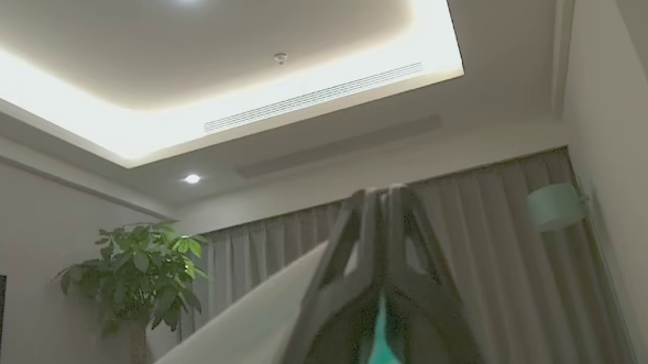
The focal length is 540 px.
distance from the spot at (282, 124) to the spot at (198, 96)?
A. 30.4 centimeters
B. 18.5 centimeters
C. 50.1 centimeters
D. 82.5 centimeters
C
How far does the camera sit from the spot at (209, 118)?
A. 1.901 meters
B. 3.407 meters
B
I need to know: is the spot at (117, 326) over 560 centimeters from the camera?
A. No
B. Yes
A
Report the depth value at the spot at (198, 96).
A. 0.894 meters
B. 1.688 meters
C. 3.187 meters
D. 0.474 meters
C
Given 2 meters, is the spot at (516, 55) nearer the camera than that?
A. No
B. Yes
A
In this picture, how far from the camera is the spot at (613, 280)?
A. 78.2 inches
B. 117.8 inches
B
